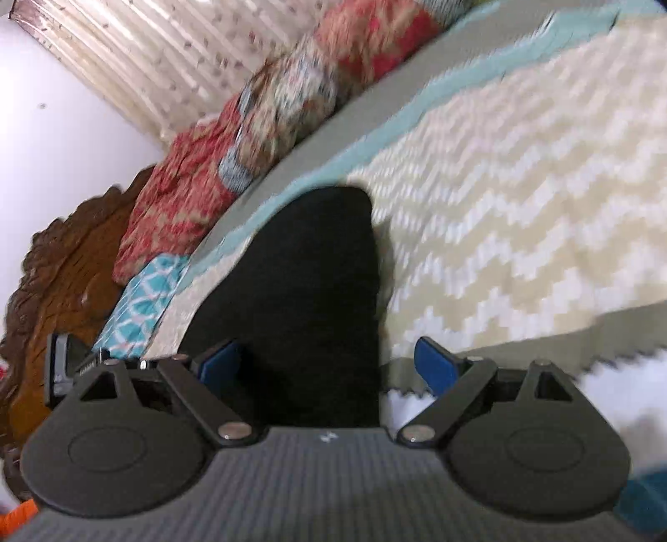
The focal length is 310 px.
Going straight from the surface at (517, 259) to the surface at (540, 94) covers 15.6 cm.
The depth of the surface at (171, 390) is 7.0 cm.
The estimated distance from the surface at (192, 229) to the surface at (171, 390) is 90.8 cm.
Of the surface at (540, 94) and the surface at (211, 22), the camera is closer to the surface at (540, 94).
